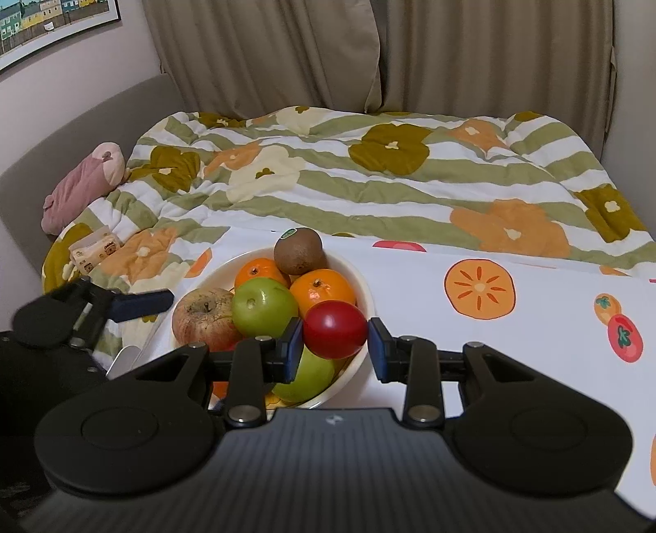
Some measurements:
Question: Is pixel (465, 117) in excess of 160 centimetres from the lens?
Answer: No.

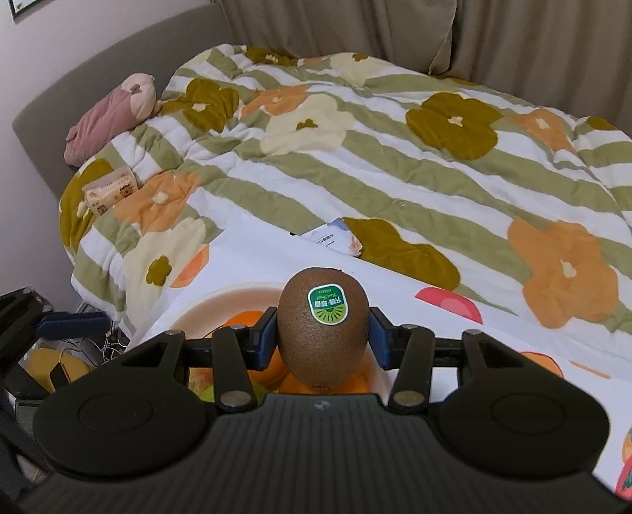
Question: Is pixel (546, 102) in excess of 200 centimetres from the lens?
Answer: No.

